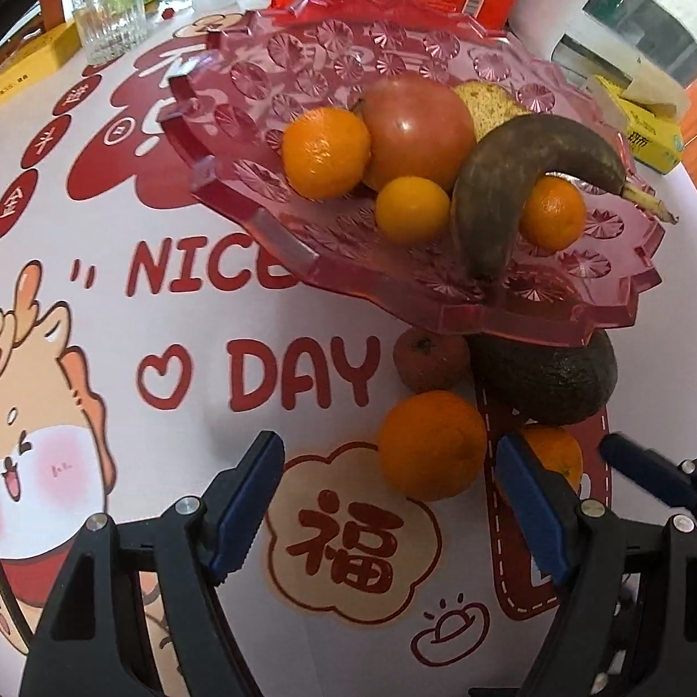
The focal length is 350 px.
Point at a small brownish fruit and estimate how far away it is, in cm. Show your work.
Location: (430, 360)
Opposite edges: (392, 356), (468, 370)
Size in pixels = sqrt((468 - 392)^2 + (370 - 356)^2) = 77 px
Real size ≈ 3.2 cm
Distance = focal length * real size / size in pixels = 350 * 3.2 / 77 = 14.5 cm
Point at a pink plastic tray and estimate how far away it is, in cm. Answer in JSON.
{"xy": [232, 114], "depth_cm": 12.2}
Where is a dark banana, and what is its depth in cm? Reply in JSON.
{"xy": [507, 191], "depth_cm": 12.1}
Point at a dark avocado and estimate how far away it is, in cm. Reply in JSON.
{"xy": [550, 376], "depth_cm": 13.0}
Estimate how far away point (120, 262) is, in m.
0.138
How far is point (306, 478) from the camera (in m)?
0.139
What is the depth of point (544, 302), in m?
0.124
